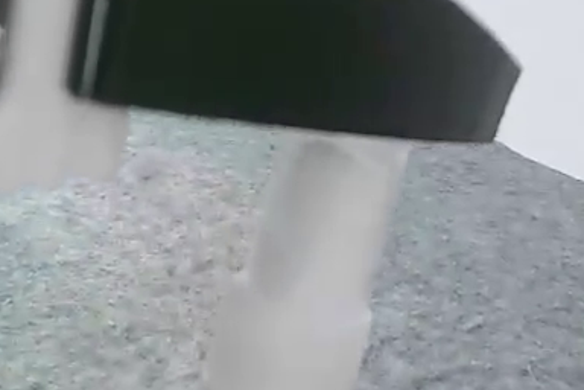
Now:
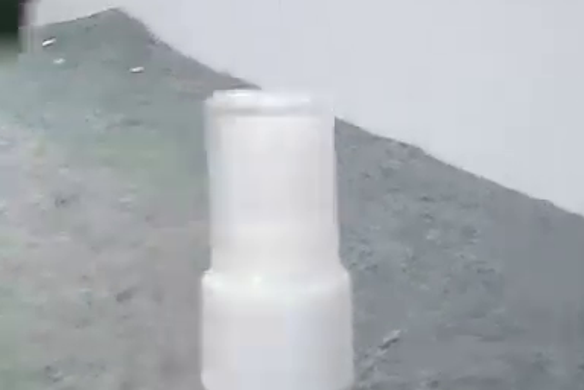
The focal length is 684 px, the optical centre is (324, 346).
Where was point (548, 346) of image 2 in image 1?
out of view
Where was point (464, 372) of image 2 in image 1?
[555, 364]
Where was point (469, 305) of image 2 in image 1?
[559, 299]
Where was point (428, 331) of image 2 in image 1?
[515, 321]
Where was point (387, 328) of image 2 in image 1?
[472, 315]
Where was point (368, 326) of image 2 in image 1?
[453, 313]
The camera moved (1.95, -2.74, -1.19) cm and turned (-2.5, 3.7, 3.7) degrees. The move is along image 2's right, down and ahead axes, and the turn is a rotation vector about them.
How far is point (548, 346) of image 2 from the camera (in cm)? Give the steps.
In image 1: out of view, so can't triangulate
Depth by eye ≈ 38.8 cm
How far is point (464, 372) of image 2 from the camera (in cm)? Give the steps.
In image 1: (555, 364)
Lens distortion: small
With the camera's turn undone = (555, 364) rotated by (2.5, -3.7, -3.7) degrees = (507, 321)
Parallax in y = 321 - 372 = -51 px
Pixels from centre = 321 - 346 = -25 px
Depth = (focal length * move down - pixels from centre * move ahead) / parallax = (684 * (-2.74) - (-25) * (-1.19)) / (-51) = (-1874.16 - 29.75) / (-51) = -1903.91 / (-51) = 37.3 cm
